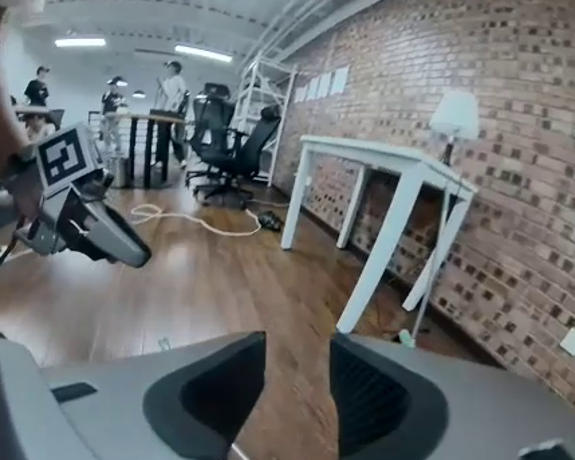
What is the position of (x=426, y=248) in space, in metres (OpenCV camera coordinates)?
(0.770, 0.106, 0.967)

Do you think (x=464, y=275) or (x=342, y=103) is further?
(x=342, y=103)

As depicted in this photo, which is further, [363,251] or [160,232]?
[363,251]

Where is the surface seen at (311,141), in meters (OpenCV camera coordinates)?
(0.124, -0.473, 1.017)

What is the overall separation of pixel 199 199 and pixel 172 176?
0.94 m

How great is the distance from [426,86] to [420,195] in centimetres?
69.5

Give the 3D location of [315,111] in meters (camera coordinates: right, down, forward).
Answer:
(0.292, -1.289, 1.996)

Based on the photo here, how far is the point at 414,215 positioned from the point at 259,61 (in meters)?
2.71

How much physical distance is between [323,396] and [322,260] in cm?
86.3

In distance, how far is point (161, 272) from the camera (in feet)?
2.83

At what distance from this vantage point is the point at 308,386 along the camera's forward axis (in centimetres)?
53.5

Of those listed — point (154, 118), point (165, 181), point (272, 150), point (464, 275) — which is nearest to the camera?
point (464, 275)

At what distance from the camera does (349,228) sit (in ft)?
4.83

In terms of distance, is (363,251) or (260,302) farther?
(363,251)

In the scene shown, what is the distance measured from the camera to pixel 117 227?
8.35 inches

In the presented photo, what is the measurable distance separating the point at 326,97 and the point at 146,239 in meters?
2.01

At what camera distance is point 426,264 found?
35.08 inches

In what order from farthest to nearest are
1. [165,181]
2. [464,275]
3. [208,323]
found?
[165,181] → [464,275] → [208,323]

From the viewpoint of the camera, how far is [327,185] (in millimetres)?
1795

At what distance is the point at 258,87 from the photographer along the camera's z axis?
2.47 meters

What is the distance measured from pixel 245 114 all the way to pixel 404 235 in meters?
2.41

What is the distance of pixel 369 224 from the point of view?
1.35 m

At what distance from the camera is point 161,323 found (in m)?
0.63
